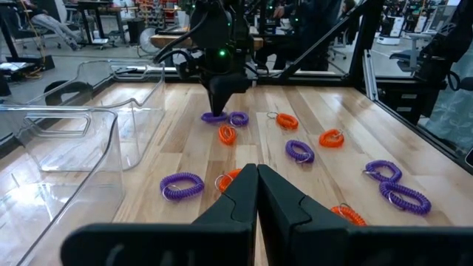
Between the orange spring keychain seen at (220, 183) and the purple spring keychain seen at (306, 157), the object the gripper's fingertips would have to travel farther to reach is the purple spring keychain.
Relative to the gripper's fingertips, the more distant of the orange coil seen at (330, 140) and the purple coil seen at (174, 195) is the orange coil.
